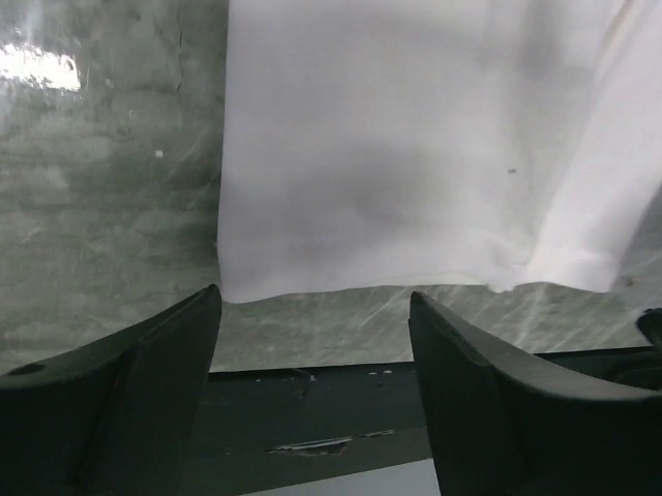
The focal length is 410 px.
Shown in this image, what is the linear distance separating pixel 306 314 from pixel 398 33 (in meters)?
0.135

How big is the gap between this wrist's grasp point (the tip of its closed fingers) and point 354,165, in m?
0.058

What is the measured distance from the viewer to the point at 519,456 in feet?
0.208

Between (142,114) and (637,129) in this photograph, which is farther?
(637,129)

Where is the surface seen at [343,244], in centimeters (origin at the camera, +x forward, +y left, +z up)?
(18.9, -0.7, 0.3)

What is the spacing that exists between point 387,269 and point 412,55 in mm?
101

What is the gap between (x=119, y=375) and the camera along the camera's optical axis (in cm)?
8.0

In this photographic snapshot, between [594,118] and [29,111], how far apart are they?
0.761 feet

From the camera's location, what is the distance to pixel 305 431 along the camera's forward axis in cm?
26.6

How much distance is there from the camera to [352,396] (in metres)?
0.262

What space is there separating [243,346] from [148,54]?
0.462 ft

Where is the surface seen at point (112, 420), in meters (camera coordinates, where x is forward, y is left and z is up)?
(0.078, 0.042, -0.033)

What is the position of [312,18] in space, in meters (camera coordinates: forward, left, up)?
(0.131, 0.005, 0.076)

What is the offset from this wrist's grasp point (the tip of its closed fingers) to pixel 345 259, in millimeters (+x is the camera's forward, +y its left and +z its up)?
(46, -14, 13)

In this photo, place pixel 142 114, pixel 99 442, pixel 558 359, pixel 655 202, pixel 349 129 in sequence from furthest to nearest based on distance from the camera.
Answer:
pixel 558 359
pixel 655 202
pixel 349 129
pixel 142 114
pixel 99 442

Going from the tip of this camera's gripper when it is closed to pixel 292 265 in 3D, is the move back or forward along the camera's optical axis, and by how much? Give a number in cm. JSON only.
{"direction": "forward", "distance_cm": 3.9}

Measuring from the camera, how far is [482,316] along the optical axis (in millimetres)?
261

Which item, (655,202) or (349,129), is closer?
(349,129)

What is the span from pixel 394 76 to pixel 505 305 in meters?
0.174

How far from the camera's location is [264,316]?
20.3 cm

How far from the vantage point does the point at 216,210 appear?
162 millimetres

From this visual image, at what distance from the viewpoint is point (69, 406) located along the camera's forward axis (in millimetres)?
66

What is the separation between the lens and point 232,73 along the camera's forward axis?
0.440ft

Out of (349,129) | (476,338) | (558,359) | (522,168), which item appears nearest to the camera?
(476,338)

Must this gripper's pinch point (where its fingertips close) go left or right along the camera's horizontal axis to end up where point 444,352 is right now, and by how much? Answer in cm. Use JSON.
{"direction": "right", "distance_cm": 3.6}

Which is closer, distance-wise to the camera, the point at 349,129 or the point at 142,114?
the point at 142,114
